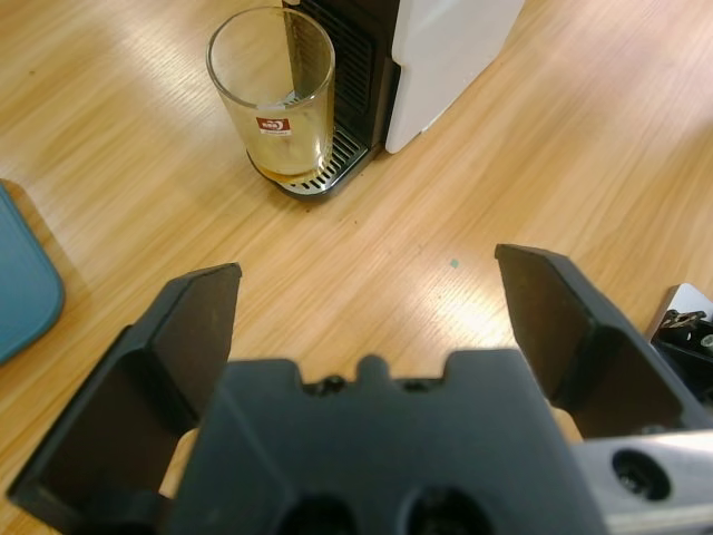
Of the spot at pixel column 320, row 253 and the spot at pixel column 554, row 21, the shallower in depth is the spot at pixel column 320, row 253.
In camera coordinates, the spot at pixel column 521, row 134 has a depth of 325 mm.
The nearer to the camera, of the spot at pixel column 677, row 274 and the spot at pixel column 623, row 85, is the spot at pixel column 677, row 274.
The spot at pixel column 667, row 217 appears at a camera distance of 319 mm.
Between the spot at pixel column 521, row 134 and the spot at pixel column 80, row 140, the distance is 402 mm.
